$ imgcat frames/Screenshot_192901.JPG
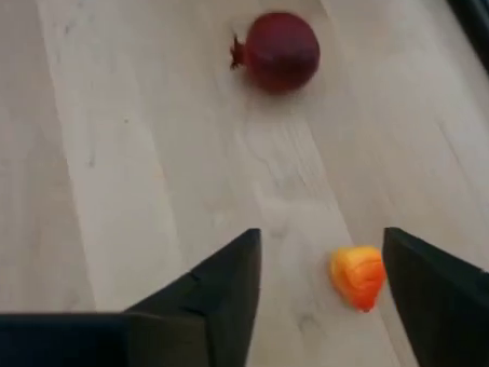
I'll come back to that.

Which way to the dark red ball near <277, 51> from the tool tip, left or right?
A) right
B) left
B
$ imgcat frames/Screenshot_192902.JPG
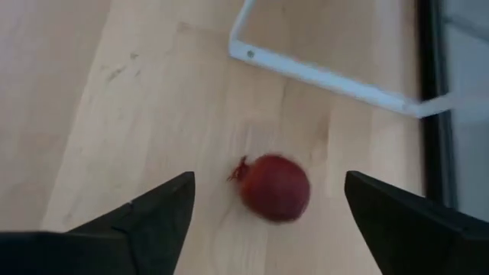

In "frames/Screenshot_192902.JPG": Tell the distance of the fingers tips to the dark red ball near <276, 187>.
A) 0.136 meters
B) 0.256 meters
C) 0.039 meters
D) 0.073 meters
C
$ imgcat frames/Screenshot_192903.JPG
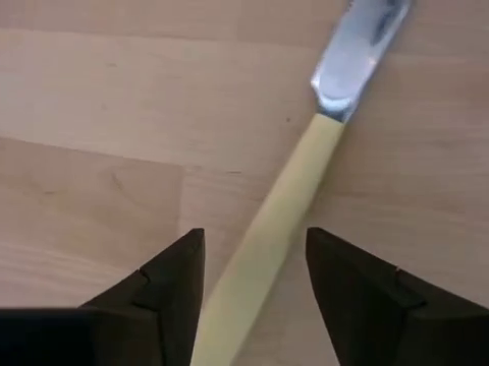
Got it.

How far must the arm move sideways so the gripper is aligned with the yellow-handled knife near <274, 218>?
0.007 meters to the right
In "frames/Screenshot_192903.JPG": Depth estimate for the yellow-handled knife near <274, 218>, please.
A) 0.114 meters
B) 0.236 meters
A
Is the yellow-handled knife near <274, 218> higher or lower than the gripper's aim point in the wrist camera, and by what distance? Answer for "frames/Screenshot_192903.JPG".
0.005 meters up
